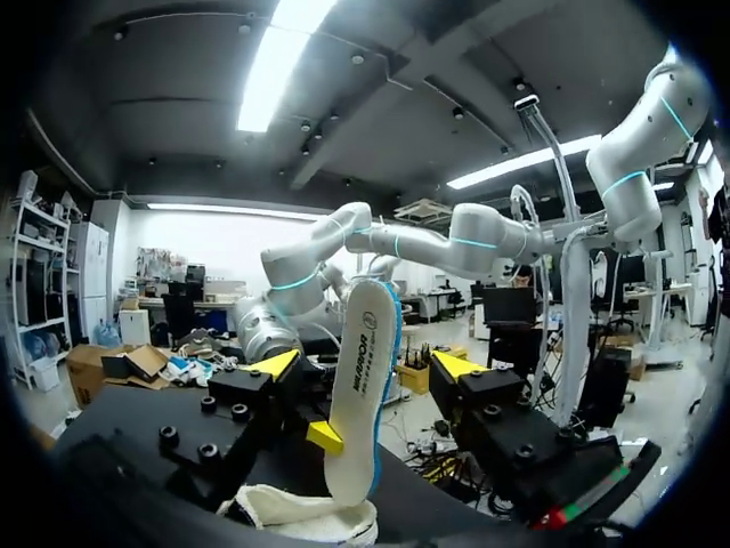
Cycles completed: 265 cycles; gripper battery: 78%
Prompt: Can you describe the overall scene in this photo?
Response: This is a cluttered indoor workshop or lab with a dark ceiling, bright strip lights, shelves and desks. A silver robot arm with glowing light bands stretches across the middle of the view. In the foreground, black gripper parts with yellow tips surround a shoe insole standing above a dark table.

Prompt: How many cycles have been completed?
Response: 265 cycles have been completed.

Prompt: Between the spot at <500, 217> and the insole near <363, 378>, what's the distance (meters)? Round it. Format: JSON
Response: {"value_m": 0.5}

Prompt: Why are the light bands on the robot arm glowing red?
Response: They're blue-green, not red.

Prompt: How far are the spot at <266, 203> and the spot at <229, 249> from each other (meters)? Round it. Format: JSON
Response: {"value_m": 1.2}

